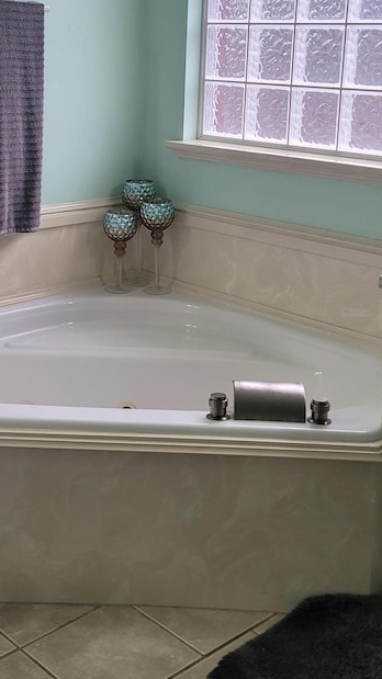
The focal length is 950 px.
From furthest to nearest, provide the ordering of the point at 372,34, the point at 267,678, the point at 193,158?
the point at 193,158 → the point at 372,34 → the point at 267,678

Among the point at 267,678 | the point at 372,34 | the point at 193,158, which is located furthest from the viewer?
the point at 193,158

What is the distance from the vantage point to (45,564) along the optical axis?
2.36 m

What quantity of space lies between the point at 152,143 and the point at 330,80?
806 millimetres

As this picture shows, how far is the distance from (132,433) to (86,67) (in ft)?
5.23

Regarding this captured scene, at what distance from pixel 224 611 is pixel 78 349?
1030 millimetres

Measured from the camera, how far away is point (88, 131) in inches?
133

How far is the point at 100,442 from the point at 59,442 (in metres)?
0.10

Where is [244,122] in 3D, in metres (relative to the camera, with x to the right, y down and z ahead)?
(0.19, -0.76, 3.28)

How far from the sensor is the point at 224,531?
235 cm

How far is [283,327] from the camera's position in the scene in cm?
310

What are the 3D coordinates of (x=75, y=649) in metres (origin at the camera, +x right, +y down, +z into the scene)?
(-0.27, 0.71, 2.23)

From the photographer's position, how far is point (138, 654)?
2237 millimetres

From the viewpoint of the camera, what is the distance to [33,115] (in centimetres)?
308

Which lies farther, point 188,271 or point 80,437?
point 188,271

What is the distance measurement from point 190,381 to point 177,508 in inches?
30.5

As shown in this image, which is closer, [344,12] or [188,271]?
[344,12]

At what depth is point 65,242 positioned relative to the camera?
3.40 meters

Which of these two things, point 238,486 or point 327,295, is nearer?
point 238,486

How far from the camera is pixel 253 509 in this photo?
2.33 metres

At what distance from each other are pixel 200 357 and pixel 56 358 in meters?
0.46

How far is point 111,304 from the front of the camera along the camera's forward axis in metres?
3.33

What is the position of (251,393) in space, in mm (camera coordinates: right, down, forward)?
(148, 129, 2362)
